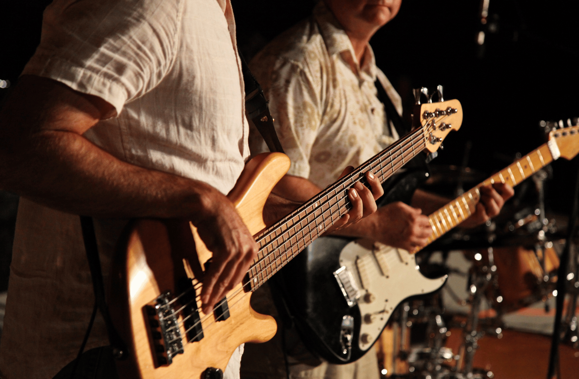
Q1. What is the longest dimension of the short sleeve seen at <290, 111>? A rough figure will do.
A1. 0.3 metres

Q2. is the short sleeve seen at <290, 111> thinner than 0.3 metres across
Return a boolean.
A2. true

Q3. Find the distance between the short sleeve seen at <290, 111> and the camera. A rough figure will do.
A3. 2.0 metres

